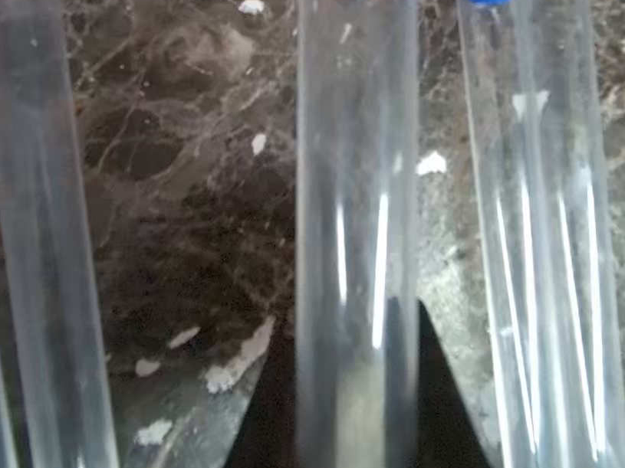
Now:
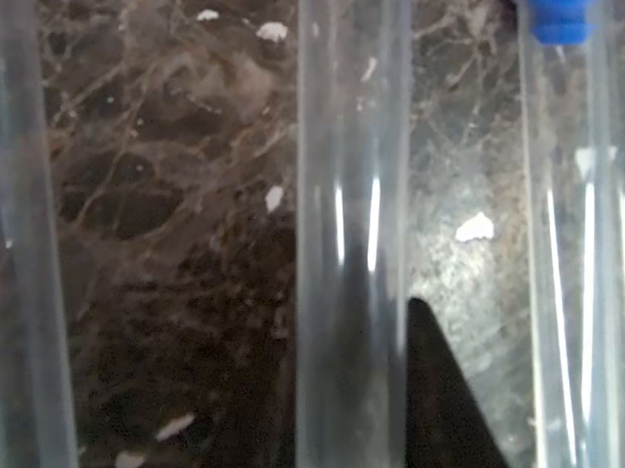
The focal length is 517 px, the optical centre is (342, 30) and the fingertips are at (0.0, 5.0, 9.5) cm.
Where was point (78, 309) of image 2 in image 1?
[101, 239]
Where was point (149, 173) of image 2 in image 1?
[155, 125]
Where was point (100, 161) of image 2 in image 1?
[115, 116]
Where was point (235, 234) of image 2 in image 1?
[228, 174]
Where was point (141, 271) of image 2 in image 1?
[151, 206]
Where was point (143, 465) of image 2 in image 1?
[158, 369]
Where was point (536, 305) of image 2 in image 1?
[484, 229]
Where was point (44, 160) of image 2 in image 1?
[70, 118]
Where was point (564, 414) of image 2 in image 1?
[513, 322]
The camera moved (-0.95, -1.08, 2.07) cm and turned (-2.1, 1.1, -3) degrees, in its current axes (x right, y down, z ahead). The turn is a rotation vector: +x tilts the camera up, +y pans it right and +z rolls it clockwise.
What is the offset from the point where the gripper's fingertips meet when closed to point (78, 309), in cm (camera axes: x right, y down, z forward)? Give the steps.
In image 1: (101, 239)
Lens distortion: small
Without the rotation = (101, 239) rotated by (2.1, -1.1, 3) degrees = (82, 206)
Disparity in y = 206 - 309 = -103 px
Pixels from centre = 206 - 30 = 176 px
Depth = (focal length · move down - pixels from centre · move ahead) / disparity = (517 · (-1.08) - 176 · 2.07) / (-103) = (-558.36 - 364.32) / (-103) = -922.68 / (-103) = 9.0 cm
Right of the camera ≈ -4.6 cm
Down from the camera ≈ 4.6 cm
From the fingertips = (right, down, depth) - fingertips = (-4.6, 4.6, 9.0) - (0.0, 5.0, 9.5) = (-4.6, -0.4, -0.5) cm
Would closing now pinch that exact spot? maybe
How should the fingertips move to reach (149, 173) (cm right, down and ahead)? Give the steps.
In image 1: (155, 125)
Lens distortion: small
Without the rotation = (155, 125) rotated by (2.1, -1.1, 3) degrees = (141, 96)
Disparity in y = 96 - 173 = -77 px
Pixels from centre = 96 - 30 = 66 px
Depth = (focal length · move down - pixels from centre · move ahead) / disparity = (517 · (-1.08) - 66 · 2.07) / (-77) = (-558.36 - 136.62) / (-77) = -694.98 / (-77) = 9.0 cm
Right of the camera = (x - centre x) · depth / focal length = (149 - 342) · 9.0 / 517 = -3.4 cm
Down from the camera = (y - centre y) · depth / focal length = (173 - 30) · 9.0 / 517 = 2.5 cm
From the fingertips = (right, down, depth) - fingertips = (-3.4, 2.5, 9.0) - (0.0, 5.0, 9.5) = (-3.4, -2.5, -0.5) cm
Would closing now pinch that exact spot? no
